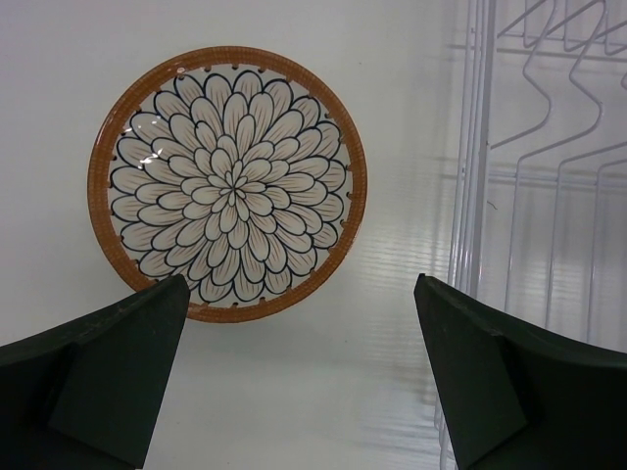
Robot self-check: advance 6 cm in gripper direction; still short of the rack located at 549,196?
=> yes
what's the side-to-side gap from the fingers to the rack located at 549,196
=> Best guess: 194 mm to the right.
